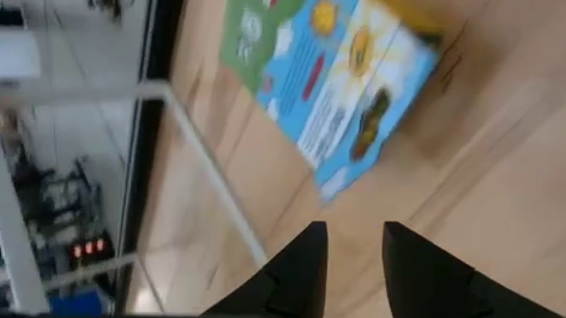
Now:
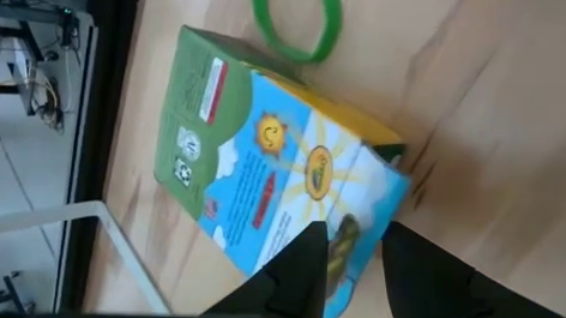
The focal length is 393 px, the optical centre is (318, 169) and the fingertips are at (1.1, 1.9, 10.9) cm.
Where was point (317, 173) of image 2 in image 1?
[360, 53]
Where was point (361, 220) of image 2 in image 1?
[389, 91]
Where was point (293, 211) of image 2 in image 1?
[336, 86]
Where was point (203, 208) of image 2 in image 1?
[260, 83]
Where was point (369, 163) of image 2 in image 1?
[404, 44]
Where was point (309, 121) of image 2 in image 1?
[357, 6]
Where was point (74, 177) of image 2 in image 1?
[146, 58]
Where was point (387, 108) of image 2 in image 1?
out of view
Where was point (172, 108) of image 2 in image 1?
out of view
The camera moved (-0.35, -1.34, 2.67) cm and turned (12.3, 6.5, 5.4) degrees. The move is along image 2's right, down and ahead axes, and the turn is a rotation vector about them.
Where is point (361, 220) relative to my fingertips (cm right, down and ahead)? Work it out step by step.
Match in image 1: (389, 91)
Lens distortion: small
With the camera's turn undone = (389, 91) rotated by (-12.3, -6.5, -5.4) degrees = (339, 173)
Parallax in y = 173 − 220 = -47 px
Pixels from centre = 173 − 169 = 4 px
Depth = (focal length × move down − pixels from centre × move ahead) / parallax = (393 × (-1.34) − 4 × 2.67) / (-47) = (-526.62 − 10.68) / (-47) = -537.3 / (-47) = 11.4 cm
Right of the camera = (x − centre x) × depth / focal length = (361 − 318) × 11.4 / 393 = 1.2 cm
Down from the camera = (y − centre y) × depth / focal length = (220 − 169) × 11.4 / 393 = 1.5 cm
Offset = (right, down, depth) − fingertips = (1.2, 1.5, 11.4) − (1.1, 1.9, 10.9) = (0.1, -0.4, 0.5) cm
Is that point where the fingertips would close? maybe
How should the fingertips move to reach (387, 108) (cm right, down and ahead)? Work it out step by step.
Match in image 1: out of view, so can't triangulate
Depth ≈ 13.6 cm
Right of the camera = (x − centre x) × depth / focal length = (387 − 318) × 13.6 / 393 = 2.4 cm
Down from the camera = (y − centre y) × depth / focal length = (108 − 169) × 13.6 / 393 = -2.1 cm
Offset = (right, down, depth) − fingertips = (2.4, -2.1, 13.6) − (1.1, 1.9, 10.9) = (1.3, -4.0, 2.7) cm
Is that point where the fingertips would close? no
